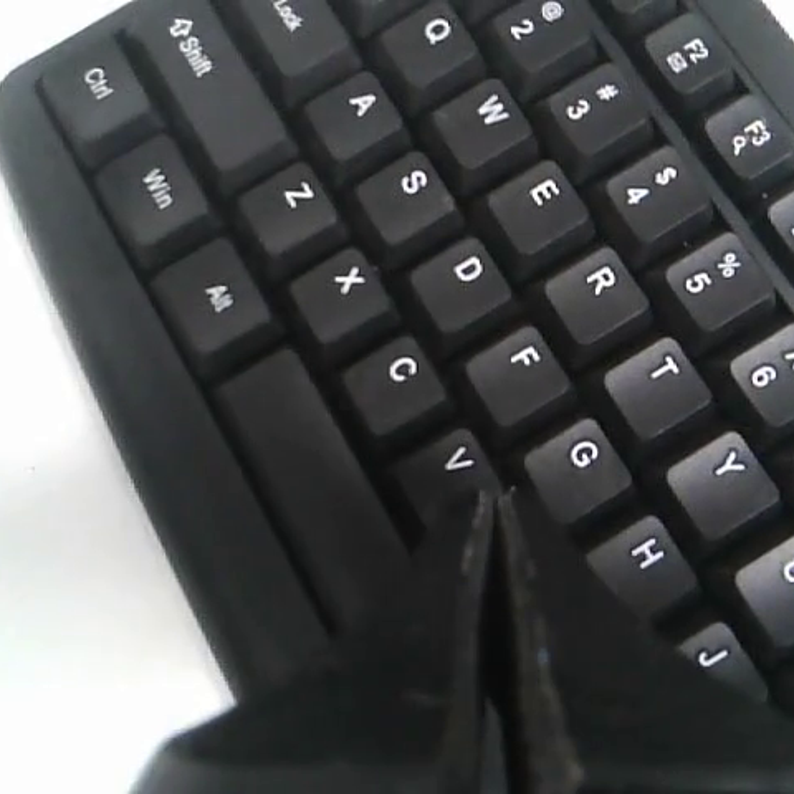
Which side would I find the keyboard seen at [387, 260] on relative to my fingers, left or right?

Aligning the TCP with the keyboard requires a shift to the left.

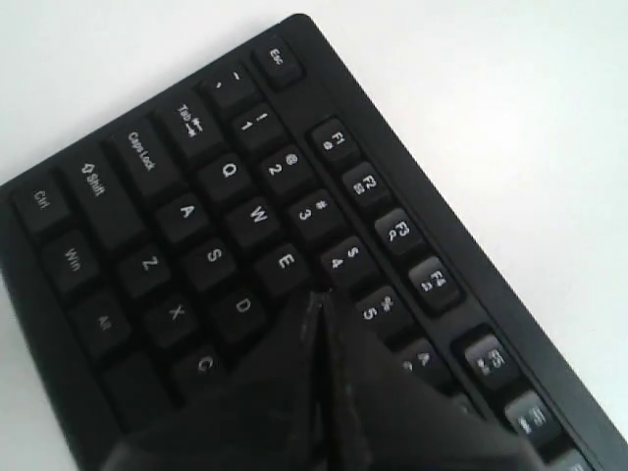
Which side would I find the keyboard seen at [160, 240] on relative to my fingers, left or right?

Aligning the TCP with the keyboard requires a shift to the left.

